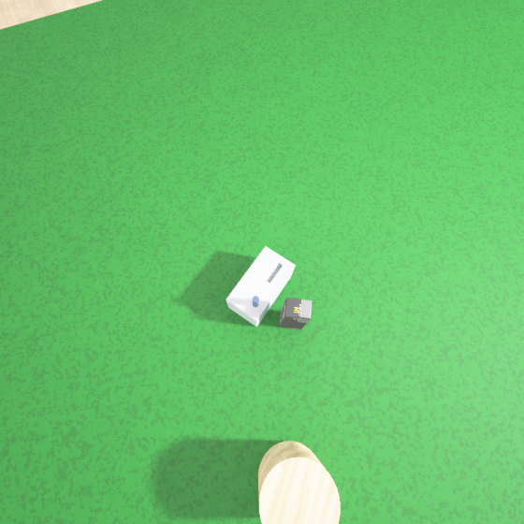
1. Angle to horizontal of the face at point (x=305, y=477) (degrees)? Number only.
0
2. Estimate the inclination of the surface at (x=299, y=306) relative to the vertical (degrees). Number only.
90
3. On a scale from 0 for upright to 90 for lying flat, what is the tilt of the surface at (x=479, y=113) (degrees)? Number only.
90
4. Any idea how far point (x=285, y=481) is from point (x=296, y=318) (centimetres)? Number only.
11.3
